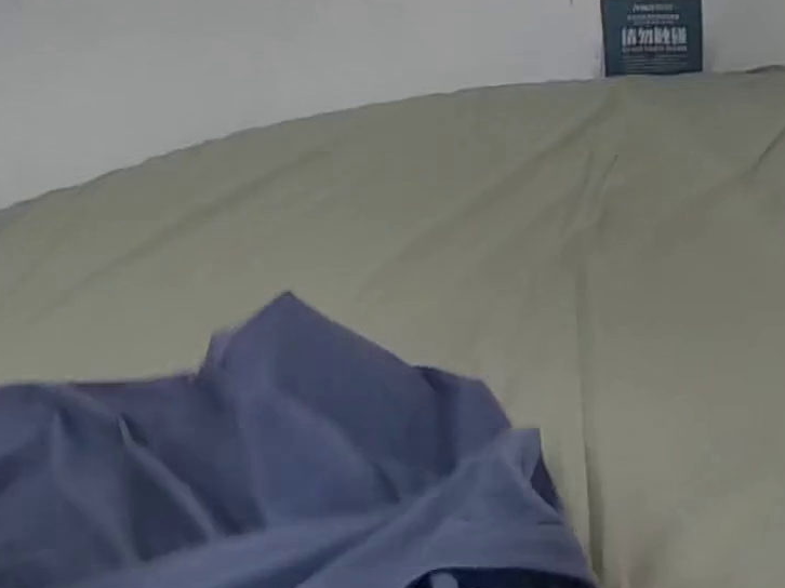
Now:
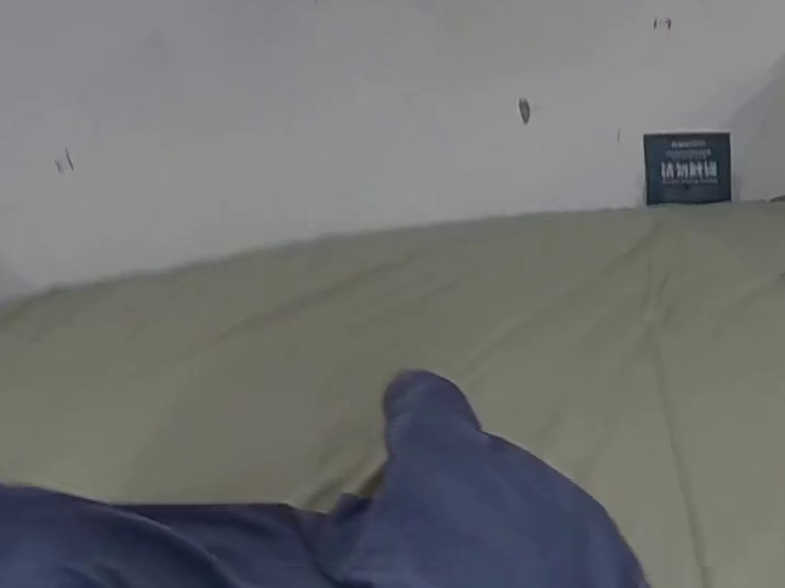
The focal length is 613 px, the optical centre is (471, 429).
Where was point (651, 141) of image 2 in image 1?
[610, 3]
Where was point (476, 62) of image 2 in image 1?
out of view
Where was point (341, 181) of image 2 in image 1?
[261, 67]
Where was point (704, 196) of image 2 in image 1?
[670, 66]
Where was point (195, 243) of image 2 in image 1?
[114, 150]
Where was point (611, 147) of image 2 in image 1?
[564, 11]
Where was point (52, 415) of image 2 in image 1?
out of view
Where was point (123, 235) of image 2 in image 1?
[41, 150]
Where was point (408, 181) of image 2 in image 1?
[335, 61]
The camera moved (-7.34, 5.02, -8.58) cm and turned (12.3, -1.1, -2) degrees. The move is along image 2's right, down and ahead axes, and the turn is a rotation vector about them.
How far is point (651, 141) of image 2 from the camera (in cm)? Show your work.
Same point in image 1: (610, 3)
Lens distortion: too large to triangulate
Depth by eye: about 106.1 cm
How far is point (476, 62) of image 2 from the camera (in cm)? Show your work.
Same point in image 1: out of view, so can't triangulate
Depth by eye: about 99.5 cm
